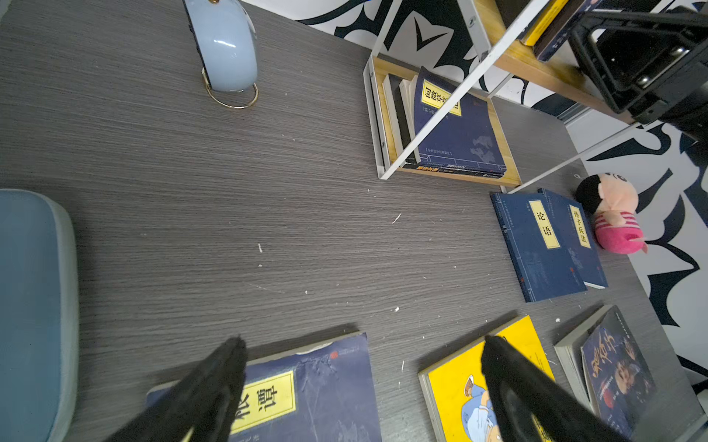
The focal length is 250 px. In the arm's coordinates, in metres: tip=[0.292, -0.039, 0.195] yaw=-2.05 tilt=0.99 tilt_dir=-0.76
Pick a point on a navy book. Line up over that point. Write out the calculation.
Navy book: at (306, 394)
Going straight down, the gripper lands at: (290, 349)
Gap right in the picture ≈ 0.018 m
Gap up in the picture ≈ -0.035 m
Picture right, in the arm's axes = (cos(yaw), sin(yaw)) = (cos(-2.05), sin(-2.05)) = (-0.461, -0.887)
Picture up, in the arm's axes = (-sin(yaw), cos(yaw)) = (0.887, -0.461)
Move = gap right * picture right + gap up * picture up = 0.018 * (-0.461, -0.887) + (-0.035) * (0.887, -0.461) = (-0.039, 0.000) m
Goal = tip + move = (0.292, -0.039) + (-0.039, 0.000) = (0.253, -0.039) m
Distance to move = sqrt((-0.039)^2 + 0.000^2) = 0.039 m
Already lined up (within 0.02 m)? 0.039 >= 0.02, so no
